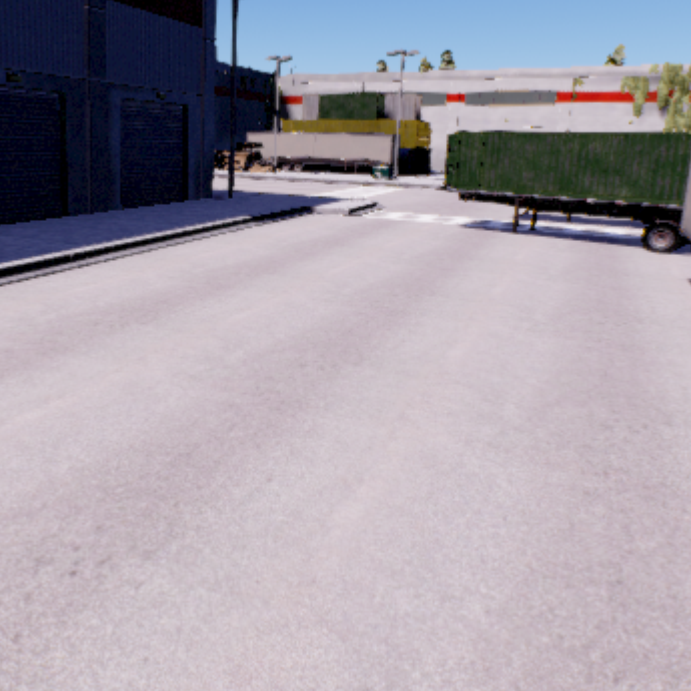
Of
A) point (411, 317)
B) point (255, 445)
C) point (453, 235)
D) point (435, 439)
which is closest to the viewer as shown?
point (255, 445)

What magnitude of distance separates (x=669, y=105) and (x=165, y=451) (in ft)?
235

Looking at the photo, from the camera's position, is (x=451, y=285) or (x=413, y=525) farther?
(x=451, y=285)

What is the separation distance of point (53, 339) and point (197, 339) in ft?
7.36

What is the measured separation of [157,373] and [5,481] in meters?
3.02

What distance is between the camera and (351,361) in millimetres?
9578

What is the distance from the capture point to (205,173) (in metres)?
29.4

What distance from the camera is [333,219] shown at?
2627 cm

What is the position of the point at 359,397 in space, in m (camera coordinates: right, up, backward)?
(0.11, -0.60, -8.31)

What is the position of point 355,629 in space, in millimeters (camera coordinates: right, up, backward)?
(16, -1817, -4544)

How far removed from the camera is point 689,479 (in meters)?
7.10

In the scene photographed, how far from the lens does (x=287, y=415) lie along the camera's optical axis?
7.59 m

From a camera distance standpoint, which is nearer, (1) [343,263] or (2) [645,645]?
(2) [645,645]

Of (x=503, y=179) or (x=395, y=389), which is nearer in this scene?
(x=395, y=389)

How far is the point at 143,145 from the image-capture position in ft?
83.2

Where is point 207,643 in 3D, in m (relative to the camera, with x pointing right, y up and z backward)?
(-0.90, -1.85, -4.23)

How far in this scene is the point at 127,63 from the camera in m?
22.9

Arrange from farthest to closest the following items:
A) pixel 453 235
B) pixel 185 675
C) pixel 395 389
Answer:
pixel 453 235 → pixel 395 389 → pixel 185 675

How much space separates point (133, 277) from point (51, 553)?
9.90 meters

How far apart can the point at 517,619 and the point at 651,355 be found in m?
7.29

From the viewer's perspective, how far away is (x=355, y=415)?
778 centimetres

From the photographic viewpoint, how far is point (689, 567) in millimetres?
5691

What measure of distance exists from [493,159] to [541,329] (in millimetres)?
13524
